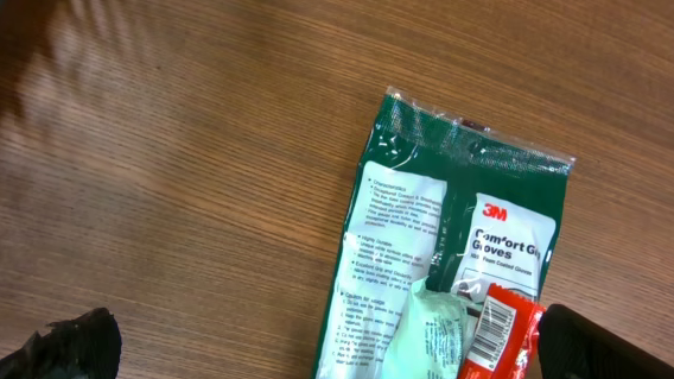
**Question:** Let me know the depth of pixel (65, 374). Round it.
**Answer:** 7 centimeters

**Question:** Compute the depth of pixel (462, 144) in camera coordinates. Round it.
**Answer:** 24 centimeters

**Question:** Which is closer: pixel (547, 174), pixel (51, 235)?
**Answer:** pixel (51, 235)

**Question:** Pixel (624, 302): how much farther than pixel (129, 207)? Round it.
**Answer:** 4 centimeters

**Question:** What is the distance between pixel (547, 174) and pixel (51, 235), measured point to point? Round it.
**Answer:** 30 centimeters

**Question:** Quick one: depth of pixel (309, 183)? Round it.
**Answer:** 23 centimeters

